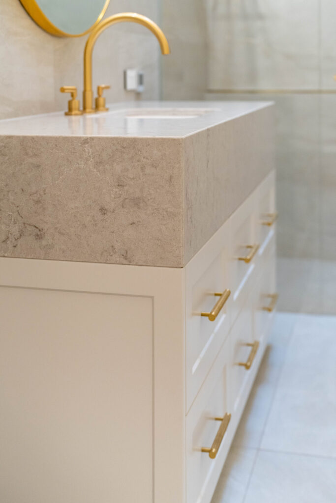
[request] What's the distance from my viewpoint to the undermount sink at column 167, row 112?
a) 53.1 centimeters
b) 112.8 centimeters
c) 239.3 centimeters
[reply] c
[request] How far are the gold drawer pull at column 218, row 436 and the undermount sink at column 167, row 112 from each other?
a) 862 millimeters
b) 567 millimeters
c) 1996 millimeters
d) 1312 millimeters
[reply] a
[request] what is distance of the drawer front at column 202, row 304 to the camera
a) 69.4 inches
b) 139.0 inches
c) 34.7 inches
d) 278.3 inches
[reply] a
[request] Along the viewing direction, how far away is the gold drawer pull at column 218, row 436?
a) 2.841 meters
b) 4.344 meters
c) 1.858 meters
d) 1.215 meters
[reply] c
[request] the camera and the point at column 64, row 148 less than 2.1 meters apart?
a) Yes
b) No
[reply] a
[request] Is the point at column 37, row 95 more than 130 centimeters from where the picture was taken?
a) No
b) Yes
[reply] b
